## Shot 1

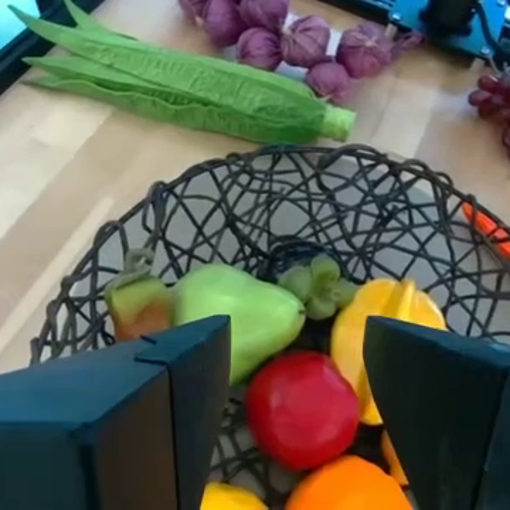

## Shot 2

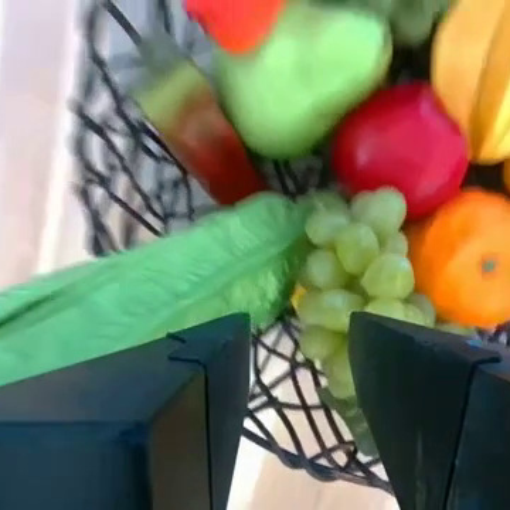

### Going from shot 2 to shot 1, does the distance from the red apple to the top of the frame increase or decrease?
Increase.

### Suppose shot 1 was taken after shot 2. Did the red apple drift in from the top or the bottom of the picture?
The top.

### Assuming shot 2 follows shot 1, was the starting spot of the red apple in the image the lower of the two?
Yes.

